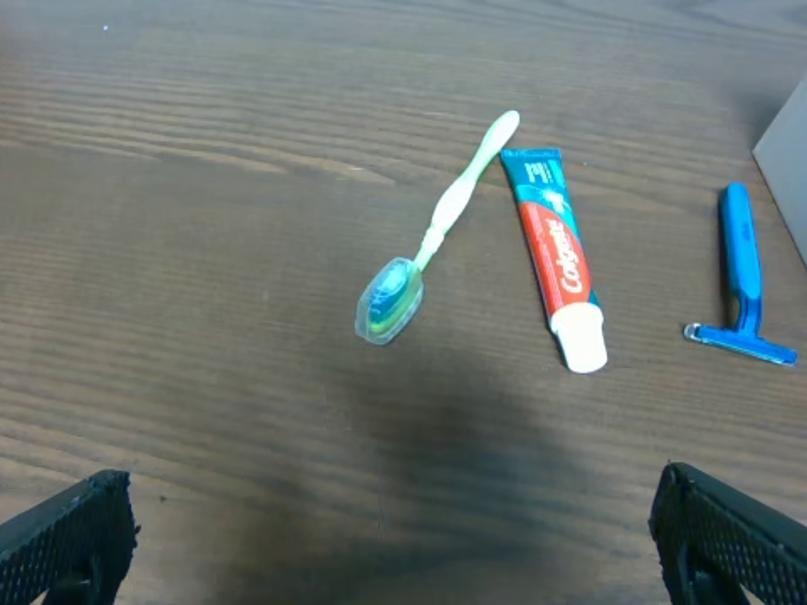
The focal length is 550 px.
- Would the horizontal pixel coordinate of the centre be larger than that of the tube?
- No.
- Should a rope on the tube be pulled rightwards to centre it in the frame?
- No.
